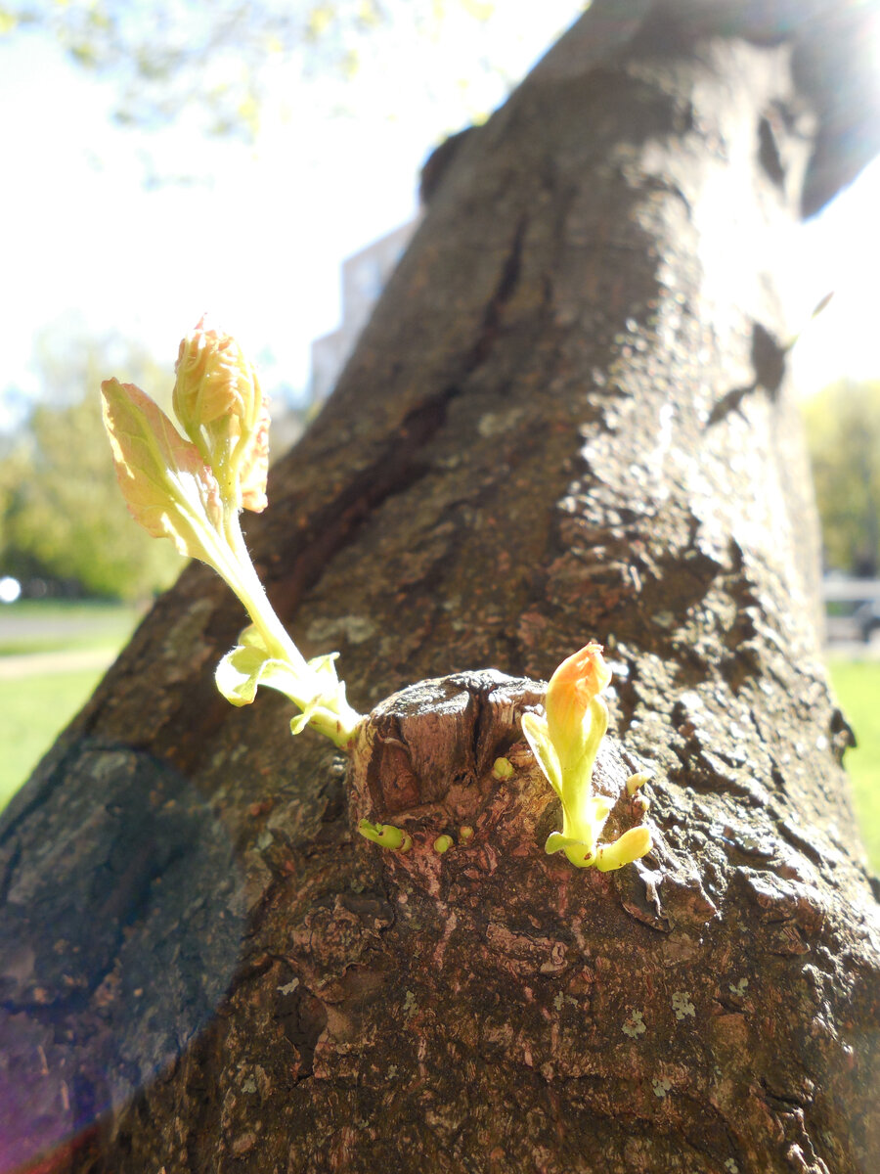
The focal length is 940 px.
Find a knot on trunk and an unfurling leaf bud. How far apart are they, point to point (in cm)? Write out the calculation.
Knot on trunk: at (462, 777), depth ~ 13.6 cm
Unfurling leaf bud: at (223, 412), depth ~ 13.7 cm
Gap in the image plane ~ 6.3 cm
Depth gap = 13.7 - 13.6 = 0.1 cm
Distance = sqrt(gap in the image plane**2 + depth gap**2) = sqrt(6.3**2 + 0.1**2) = 6.3 cm
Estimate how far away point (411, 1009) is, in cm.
13.3
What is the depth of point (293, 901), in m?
0.148
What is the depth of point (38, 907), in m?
0.167
